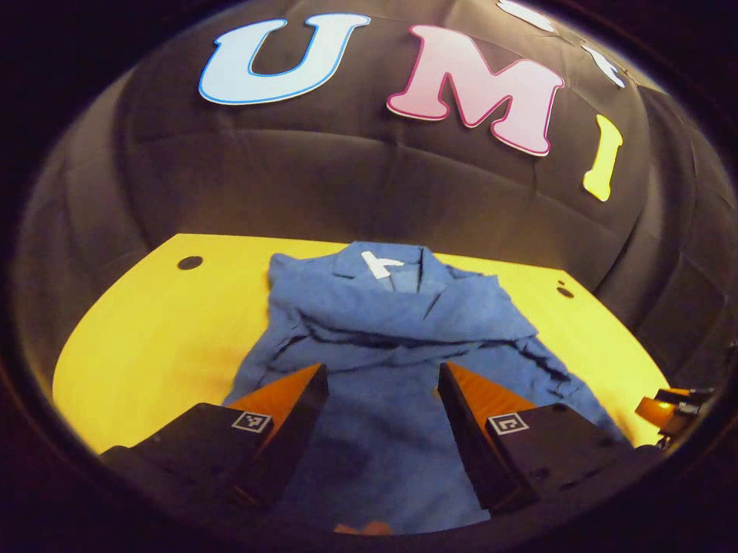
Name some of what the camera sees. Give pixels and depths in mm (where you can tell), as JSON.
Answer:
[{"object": "yellow wooden table", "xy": [153, 330]}, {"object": "black cloth wall", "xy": [322, 192], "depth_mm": 444}]

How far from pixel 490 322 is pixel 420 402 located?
0.140 m

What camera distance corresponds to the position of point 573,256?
1.840ft

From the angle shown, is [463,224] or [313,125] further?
[463,224]

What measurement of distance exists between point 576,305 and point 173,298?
774mm

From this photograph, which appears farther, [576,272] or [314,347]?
[576,272]

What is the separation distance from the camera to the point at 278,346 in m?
0.220

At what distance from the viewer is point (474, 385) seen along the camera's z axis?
0.342ft

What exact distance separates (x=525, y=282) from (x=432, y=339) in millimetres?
397

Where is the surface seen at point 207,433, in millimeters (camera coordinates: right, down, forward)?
(-58, 61, 54)

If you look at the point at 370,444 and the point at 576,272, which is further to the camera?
the point at 576,272

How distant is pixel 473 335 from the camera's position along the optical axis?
0.242 metres

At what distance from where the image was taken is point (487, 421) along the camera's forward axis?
69 mm

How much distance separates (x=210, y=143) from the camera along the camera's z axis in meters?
0.337

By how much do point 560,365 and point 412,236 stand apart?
40.3cm

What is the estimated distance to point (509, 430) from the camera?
58mm

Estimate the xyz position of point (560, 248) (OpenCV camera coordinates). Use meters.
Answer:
(0.540, -0.095, 0.540)

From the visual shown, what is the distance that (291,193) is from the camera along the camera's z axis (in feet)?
1.445
